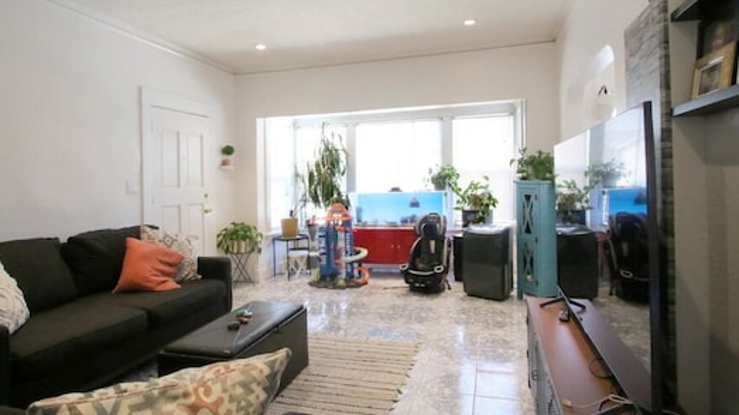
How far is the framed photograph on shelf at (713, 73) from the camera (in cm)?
121.6
